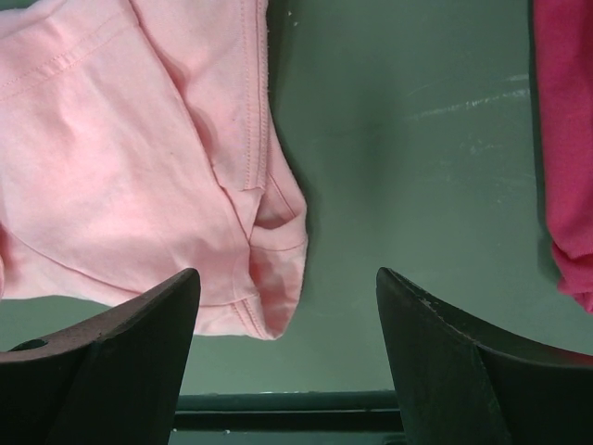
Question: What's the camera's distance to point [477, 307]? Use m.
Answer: About 0.21 metres.

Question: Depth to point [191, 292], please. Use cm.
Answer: Point [191, 292] sits about 13 centimetres away.

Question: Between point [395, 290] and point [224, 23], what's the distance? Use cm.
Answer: 14 centimetres

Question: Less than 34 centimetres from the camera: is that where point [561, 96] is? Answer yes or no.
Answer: yes

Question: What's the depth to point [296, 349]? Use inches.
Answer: Roughly 10 inches from the viewpoint.

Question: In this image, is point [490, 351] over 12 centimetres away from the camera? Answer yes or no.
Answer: no

